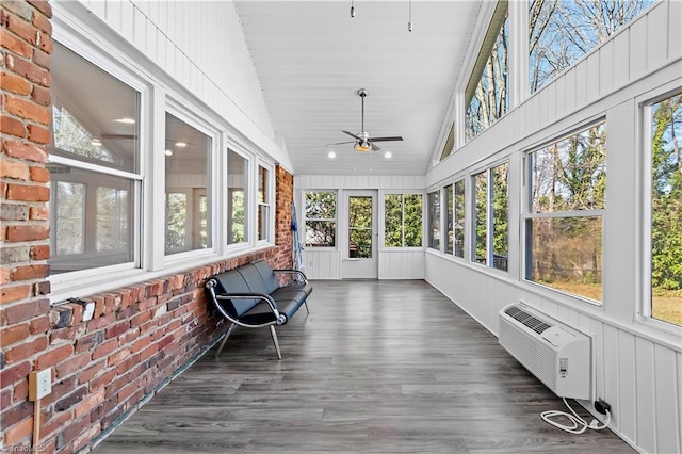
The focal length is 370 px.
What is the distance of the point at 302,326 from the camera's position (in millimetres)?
4332

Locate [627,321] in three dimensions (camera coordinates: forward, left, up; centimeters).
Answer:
(211, -163, -54)

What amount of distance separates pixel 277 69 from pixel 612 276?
4593 millimetres

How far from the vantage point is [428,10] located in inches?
174

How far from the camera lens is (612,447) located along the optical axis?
205 cm

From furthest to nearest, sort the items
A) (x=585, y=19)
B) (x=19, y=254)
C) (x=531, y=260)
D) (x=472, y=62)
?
(x=472, y=62) → (x=531, y=260) → (x=585, y=19) → (x=19, y=254)

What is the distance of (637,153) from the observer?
2.08 metres

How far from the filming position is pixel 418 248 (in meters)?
8.20

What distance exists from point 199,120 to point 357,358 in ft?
8.72

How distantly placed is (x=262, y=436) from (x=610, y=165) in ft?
8.75

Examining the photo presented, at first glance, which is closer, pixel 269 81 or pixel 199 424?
pixel 199 424

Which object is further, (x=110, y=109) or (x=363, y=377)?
(x=363, y=377)

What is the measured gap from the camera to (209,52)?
3494 mm

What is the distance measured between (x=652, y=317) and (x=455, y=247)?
410 centimetres

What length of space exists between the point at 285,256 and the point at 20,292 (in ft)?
17.8

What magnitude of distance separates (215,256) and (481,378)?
109 inches

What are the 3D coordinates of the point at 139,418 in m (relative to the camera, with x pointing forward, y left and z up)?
(2.31, 1.26, -1.20)

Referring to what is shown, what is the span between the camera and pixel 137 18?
2305 millimetres

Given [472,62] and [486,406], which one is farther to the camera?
[472,62]

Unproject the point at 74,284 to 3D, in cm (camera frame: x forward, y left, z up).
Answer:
(203, 147, -31)

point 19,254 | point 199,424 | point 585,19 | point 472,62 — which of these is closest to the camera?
point 19,254

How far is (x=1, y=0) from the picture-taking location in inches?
57.0

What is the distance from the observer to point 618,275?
2201mm
